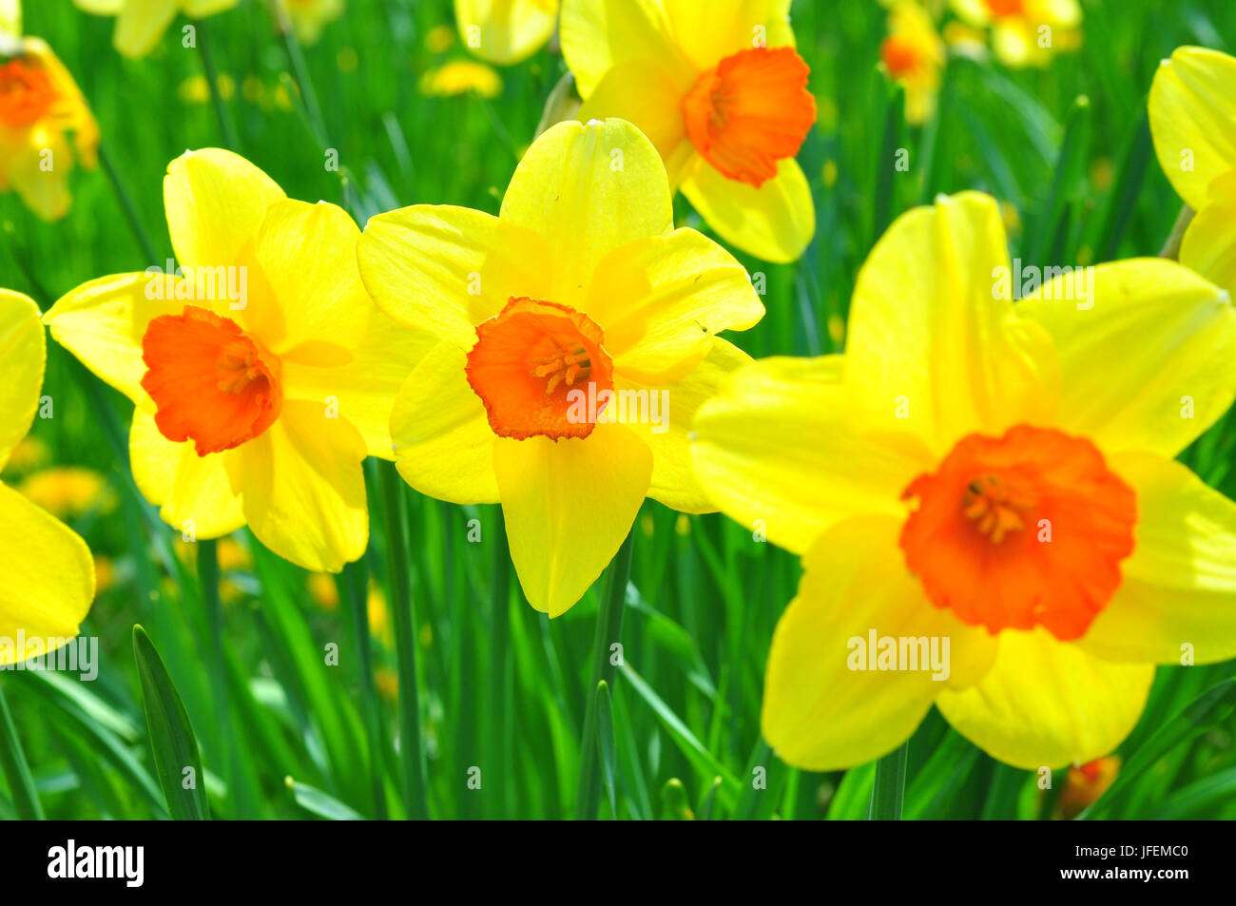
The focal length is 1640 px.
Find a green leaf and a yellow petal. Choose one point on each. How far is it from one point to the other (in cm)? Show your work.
Green leaf: pixel (171, 734), depth ≈ 29.9 cm
Yellow petal: pixel (942, 330), depth ≈ 25.4 cm
Difference in the image plane ≈ 14.9 cm
Depth difference = 29.9 - 25.4 = 4.5 cm
Straight-line distance = sqrt(difference in the image plane^2 + depth difference^2) = sqrt(14.9^2 + 4.5^2) = 15.6 cm
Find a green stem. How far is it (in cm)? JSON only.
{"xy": [403, 643], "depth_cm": 33.8}
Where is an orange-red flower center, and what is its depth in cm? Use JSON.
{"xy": [1020, 531], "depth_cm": 26.6}
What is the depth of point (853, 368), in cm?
25.3
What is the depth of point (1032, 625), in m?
0.253
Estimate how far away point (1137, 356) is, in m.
0.254
